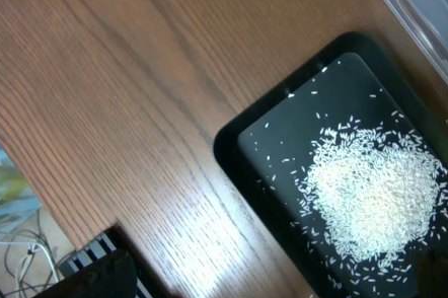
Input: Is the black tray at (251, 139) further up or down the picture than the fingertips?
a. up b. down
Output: a
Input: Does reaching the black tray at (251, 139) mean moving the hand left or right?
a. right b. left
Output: b
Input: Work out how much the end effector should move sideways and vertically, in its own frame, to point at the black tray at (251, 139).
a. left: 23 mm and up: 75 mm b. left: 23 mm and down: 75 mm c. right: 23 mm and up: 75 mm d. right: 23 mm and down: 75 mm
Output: b
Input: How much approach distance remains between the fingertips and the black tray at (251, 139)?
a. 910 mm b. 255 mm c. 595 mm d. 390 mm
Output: b
